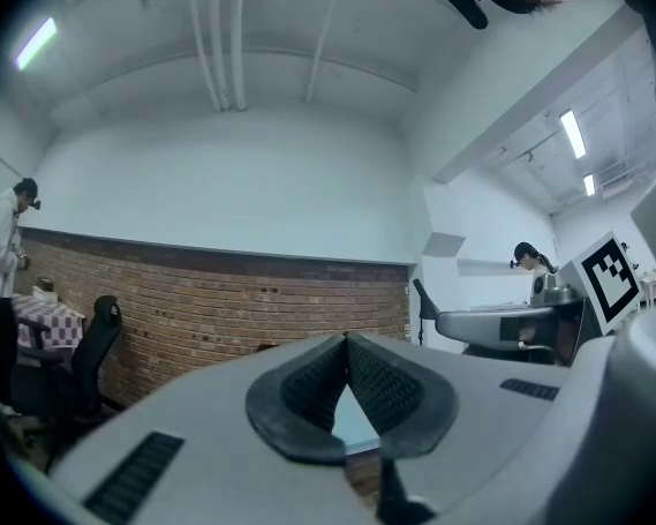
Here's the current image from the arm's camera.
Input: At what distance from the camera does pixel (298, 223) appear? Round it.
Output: 115 centimeters
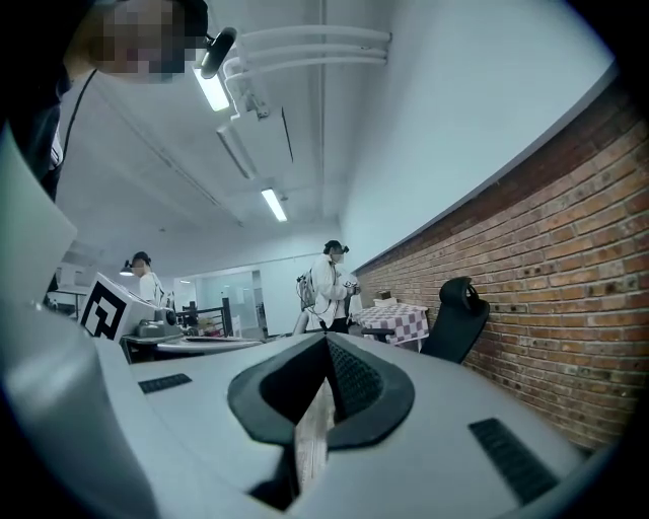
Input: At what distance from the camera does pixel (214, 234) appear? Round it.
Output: 414 centimeters
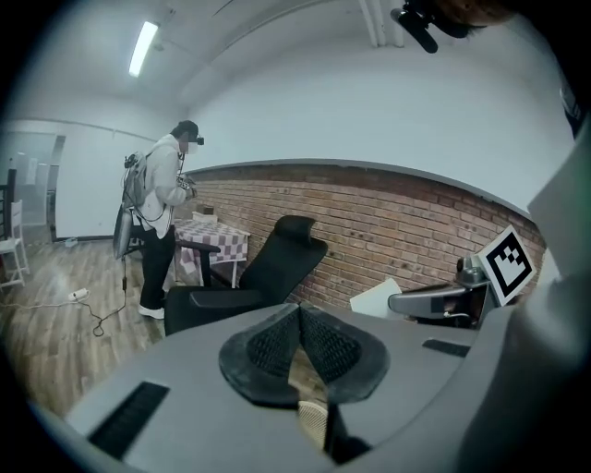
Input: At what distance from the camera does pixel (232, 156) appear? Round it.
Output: 129 centimeters
